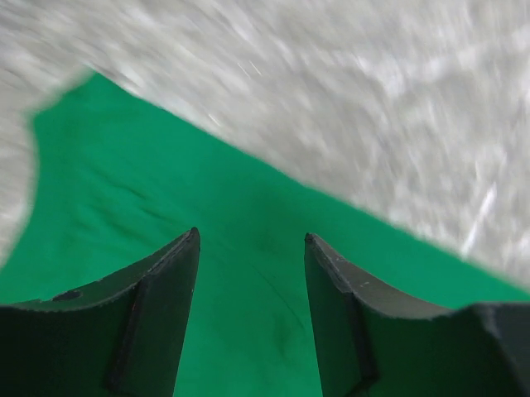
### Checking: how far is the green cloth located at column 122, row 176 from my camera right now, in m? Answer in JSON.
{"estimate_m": 0.239}

